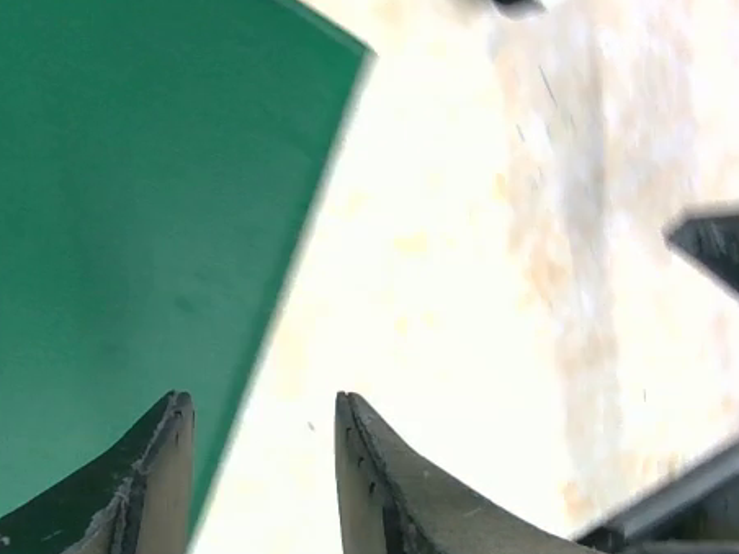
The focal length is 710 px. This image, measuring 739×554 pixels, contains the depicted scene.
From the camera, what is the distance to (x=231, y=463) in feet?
1.195

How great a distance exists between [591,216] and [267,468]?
11.67 inches

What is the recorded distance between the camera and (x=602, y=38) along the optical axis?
51.8 cm

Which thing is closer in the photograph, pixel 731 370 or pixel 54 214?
pixel 54 214

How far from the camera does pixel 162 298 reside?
24.4 cm

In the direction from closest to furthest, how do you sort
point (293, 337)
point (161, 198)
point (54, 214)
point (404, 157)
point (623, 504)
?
point (54, 214) → point (161, 198) → point (293, 337) → point (404, 157) → point (623, 504)

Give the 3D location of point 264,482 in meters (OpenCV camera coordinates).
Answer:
(-0.058, 0.113, 0.378)

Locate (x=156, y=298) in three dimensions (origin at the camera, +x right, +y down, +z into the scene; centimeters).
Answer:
(-7.6, 0.7, 24.3)

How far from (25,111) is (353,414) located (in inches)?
6.15

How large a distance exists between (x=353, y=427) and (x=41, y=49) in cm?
16.8

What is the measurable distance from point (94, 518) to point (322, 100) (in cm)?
22.3

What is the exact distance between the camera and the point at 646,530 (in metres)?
0.602

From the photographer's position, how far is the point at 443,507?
3.38 inches

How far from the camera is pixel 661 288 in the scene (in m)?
0.591

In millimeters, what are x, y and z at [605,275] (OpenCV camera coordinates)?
(169, 0, 545)

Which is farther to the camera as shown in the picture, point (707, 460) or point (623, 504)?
point (707, 460)

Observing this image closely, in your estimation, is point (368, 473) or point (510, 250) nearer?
point (368, 473)

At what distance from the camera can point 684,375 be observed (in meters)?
0.624

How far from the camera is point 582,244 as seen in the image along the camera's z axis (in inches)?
20.70

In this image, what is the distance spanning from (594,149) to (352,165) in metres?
0.209

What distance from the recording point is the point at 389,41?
40.6cm

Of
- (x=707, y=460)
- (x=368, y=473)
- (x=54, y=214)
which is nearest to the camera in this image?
(x=368, y=473)

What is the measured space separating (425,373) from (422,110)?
158 millimetres
